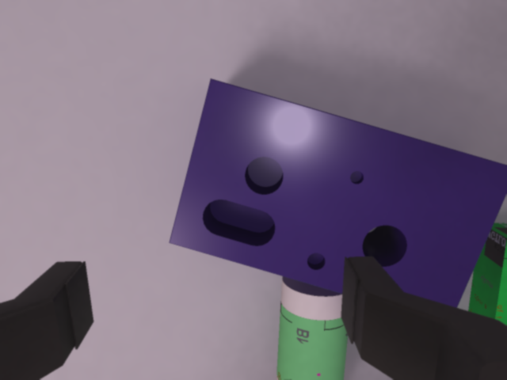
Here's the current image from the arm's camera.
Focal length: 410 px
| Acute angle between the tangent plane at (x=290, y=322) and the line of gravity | 43° |
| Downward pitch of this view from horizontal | 78° |
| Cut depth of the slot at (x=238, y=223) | 24 millimeters |
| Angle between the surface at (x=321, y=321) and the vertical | 85° |
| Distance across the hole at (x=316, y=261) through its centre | 10 millimeters |
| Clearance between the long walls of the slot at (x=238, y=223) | 20 millimeters |
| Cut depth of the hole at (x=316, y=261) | 8 millimeters |
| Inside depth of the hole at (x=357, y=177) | 6 millimeters |
